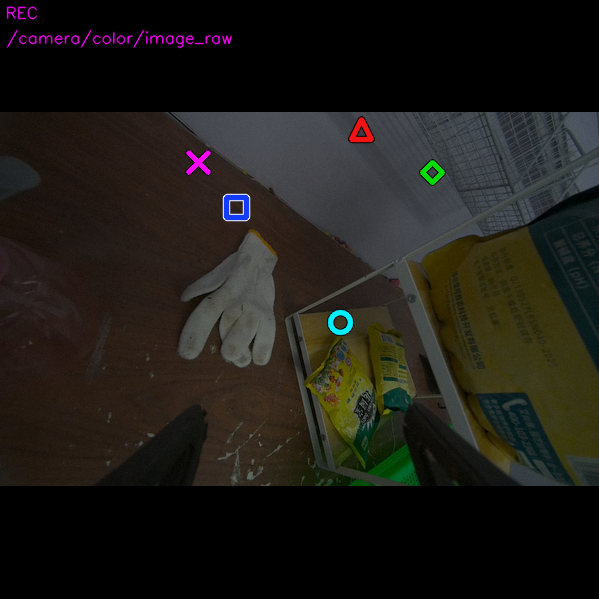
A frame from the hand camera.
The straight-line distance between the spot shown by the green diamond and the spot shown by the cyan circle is 34.7 cm.
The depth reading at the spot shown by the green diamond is 43.0 cm.
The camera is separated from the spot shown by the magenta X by 34.1 cm.
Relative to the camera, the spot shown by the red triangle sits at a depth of 37.2 cm.
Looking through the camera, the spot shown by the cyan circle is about 38.0 cm away.
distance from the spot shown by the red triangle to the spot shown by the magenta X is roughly 28.5 cm
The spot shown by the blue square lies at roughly 36.1 cm from the camera.
